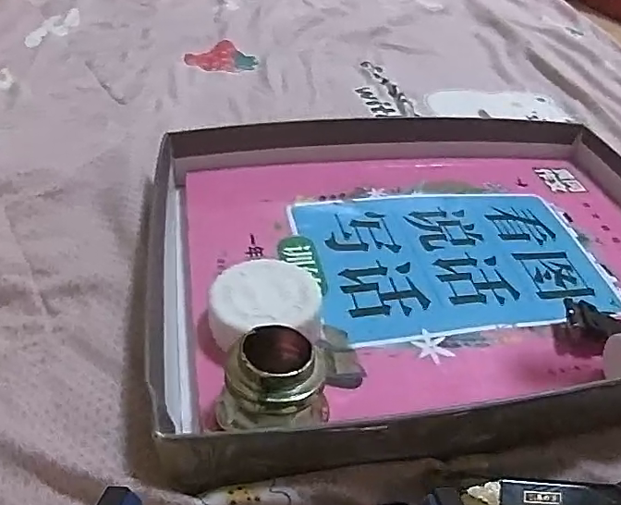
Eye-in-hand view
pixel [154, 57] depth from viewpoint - 0.523 m
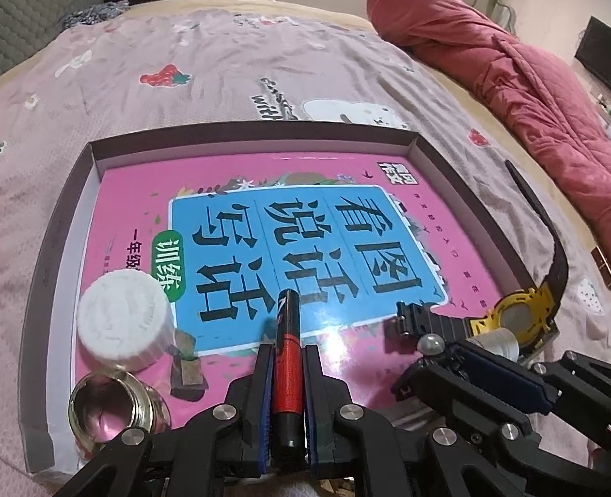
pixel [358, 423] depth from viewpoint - 0.070 m
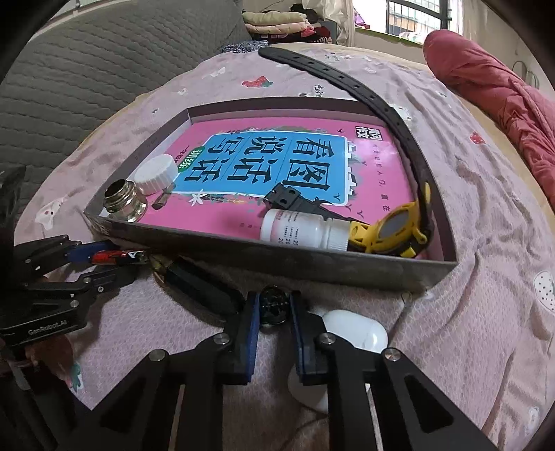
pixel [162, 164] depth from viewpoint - 0.187 m
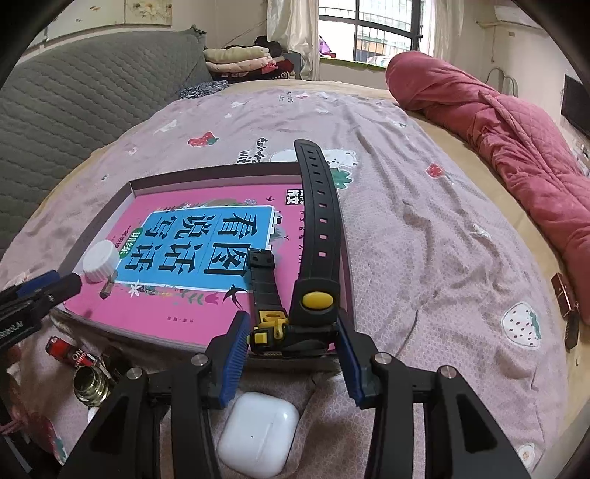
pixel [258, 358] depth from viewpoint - 0.114 m
